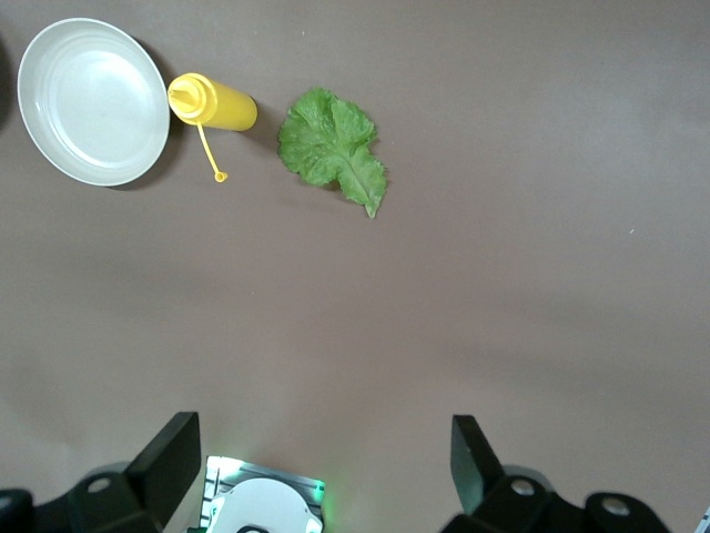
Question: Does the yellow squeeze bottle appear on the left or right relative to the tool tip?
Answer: Left.

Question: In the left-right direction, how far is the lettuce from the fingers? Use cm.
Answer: 2.4 centimetres left.

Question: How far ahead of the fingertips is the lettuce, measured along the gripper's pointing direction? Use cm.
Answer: 39.6 centimetres.

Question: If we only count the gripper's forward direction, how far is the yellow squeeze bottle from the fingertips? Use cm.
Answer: 26.7 centimetres.

